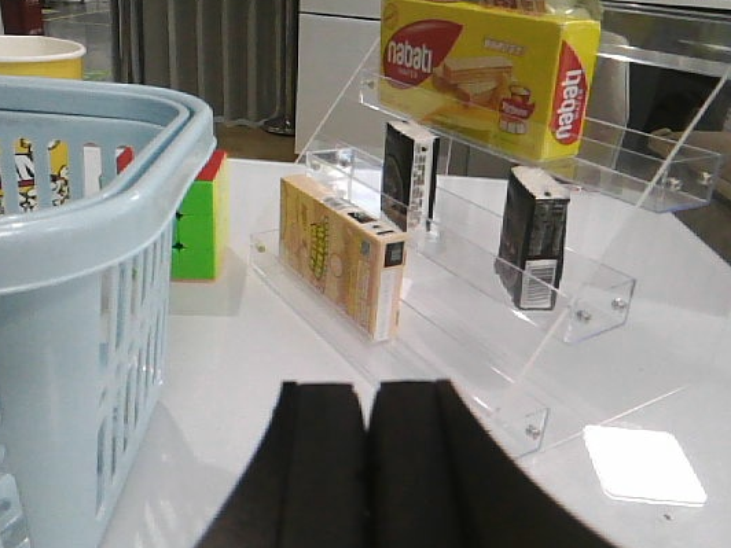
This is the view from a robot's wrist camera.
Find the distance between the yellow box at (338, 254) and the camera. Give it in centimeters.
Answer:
51.4 cm.
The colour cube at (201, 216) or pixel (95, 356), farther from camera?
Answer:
The colour cube at (201, 216).
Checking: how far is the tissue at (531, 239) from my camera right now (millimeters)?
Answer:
388 mm.
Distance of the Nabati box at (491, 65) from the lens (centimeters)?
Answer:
46.9 cm.
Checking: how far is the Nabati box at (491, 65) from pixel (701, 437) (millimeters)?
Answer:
280 mm.
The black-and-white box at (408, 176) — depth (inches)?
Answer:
19.5 in.
